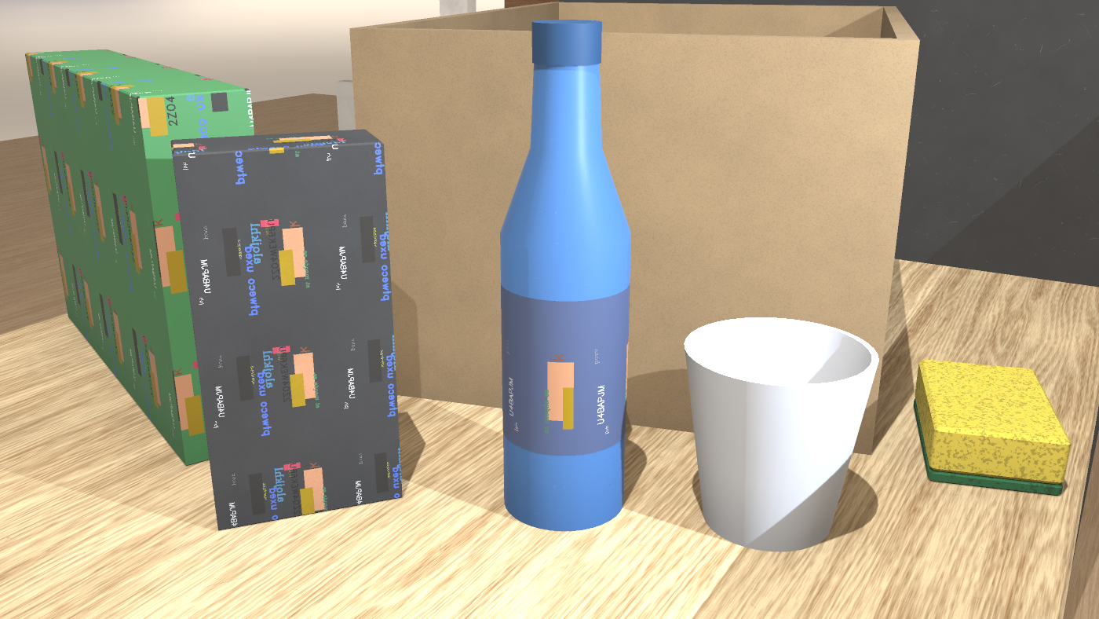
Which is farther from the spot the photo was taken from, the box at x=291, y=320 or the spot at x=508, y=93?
the spot at x=508, y=93
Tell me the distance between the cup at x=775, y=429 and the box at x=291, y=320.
22.1 cm
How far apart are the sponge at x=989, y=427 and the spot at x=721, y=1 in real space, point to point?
84.6 cm
